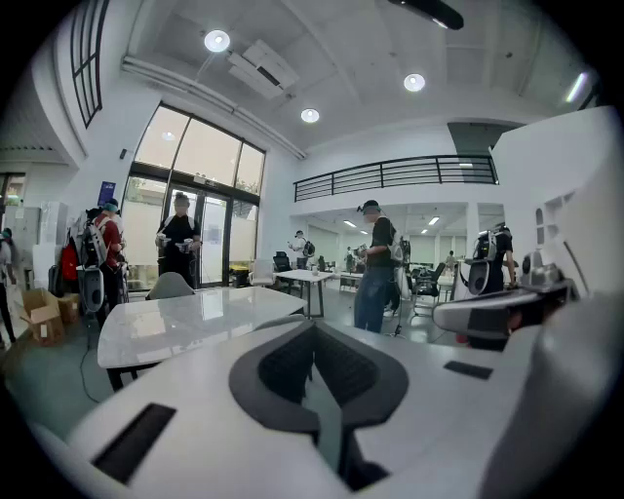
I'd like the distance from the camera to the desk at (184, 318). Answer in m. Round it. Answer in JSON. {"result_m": 0.6}
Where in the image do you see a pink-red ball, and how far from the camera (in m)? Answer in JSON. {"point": null, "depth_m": null}
